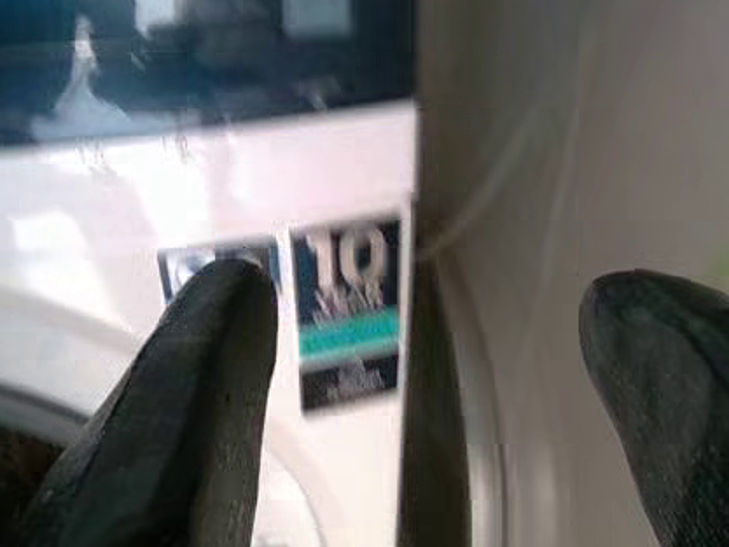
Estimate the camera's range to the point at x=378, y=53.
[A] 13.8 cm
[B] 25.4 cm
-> [B]
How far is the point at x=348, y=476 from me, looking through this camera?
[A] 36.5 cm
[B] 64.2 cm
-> [A]
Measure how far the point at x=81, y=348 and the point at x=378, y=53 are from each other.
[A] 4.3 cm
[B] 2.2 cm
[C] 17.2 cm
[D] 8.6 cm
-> [C]
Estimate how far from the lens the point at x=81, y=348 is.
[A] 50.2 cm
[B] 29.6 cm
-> [B]
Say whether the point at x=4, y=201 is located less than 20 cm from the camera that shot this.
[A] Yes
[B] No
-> [B]
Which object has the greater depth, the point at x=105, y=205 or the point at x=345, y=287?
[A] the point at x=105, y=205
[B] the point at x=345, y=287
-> [B]
